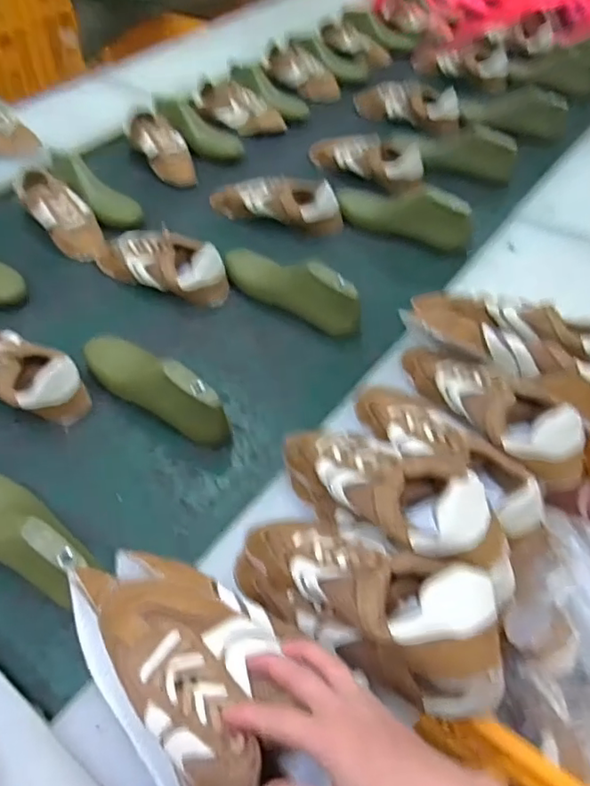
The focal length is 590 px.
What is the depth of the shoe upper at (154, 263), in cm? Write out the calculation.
Edges: (100, 254), (229, 294)
Actual span: about 22.2 cm
Apparent span = sqrt((229 - 100)^2 + (294 - 254)^2) = 135 px
Distance from the camera = focal length * actual span / apparent span = 590 * 22.2 / 135 = 97.0 cm
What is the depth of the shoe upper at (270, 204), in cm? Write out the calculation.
Edges: (209, 198), (340, 209)
Actual span: about 24.1 cm
Apparent span = sqrt((340 - 209)^2 + (209 - 198)^2) = 131 px
Distance from the camera = focal length * actual span / apparent span = 590 * 24.1 / 131 = 108.5 cm
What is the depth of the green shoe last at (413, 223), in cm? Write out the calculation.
Edges: (336, 191), (472, 230)
Actual span: about 24.3 cm
Apparent span = sqrt((472 - 336)^2 + (230 - 191)^2) = 141 px
Distance from the camera = focal length * actual span / apparent span = 590 * 24.3 / 141 = 101.7 cm
